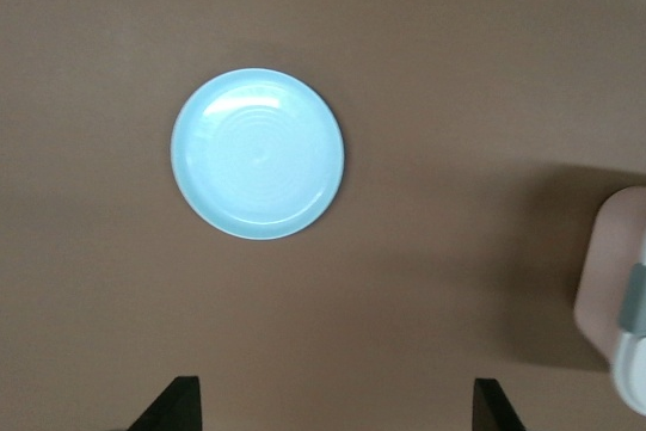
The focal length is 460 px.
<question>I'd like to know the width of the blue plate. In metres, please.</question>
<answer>0.188 m.</answer>
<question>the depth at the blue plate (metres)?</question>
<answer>0.515 m.</answer>
